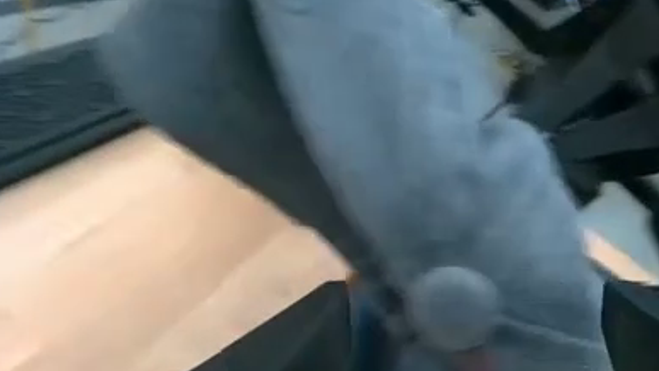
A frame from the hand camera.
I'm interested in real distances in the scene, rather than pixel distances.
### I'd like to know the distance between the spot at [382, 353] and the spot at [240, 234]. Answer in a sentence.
The spot at [240, 234] lies at a distance from the spot at [382, 353] of about 20.5 centimetres.

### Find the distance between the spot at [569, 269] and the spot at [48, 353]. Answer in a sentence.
Measured point to point, the spot at [569, 269] and the spot at [48, 353] are 34.5 centimetres apart.

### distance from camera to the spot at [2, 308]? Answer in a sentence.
Along the camera's viewing axis, the spot at [2, 308] is 37.4 centimetres out.

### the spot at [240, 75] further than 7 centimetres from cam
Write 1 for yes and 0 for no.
1

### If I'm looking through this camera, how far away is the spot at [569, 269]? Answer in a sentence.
The range from the camera to the spot at [569, 269] is 11.6 centimetres.

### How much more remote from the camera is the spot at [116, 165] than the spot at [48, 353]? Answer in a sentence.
The distance from the camera to the spot at [116, 165] exceeds that to the spot at [48, 353] by 12.8 centimetres.

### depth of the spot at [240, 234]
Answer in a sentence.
Looking through the camera, the spot at [240, 234] is about 49.5 centimetres away.

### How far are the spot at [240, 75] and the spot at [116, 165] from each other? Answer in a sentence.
The segment joining the spot at [240, 75] and the spot at [116, 165] has a length of 39.1 centimetres.

